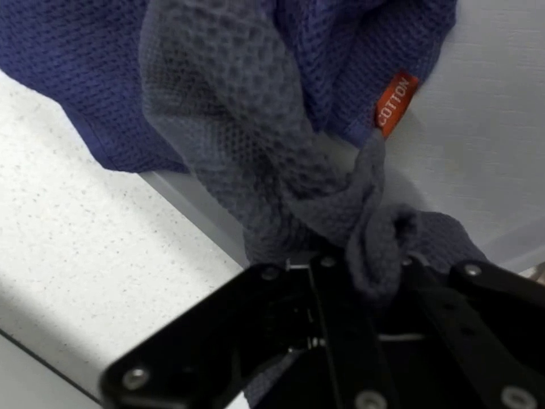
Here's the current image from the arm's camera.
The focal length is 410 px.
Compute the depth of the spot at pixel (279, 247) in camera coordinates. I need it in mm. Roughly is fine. 161
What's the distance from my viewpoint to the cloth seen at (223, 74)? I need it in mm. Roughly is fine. 129
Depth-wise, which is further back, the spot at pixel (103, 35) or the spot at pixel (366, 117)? spot at pixel (366, 117)
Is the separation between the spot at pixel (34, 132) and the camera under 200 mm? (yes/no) No.
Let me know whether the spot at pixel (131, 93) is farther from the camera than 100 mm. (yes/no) Yes.
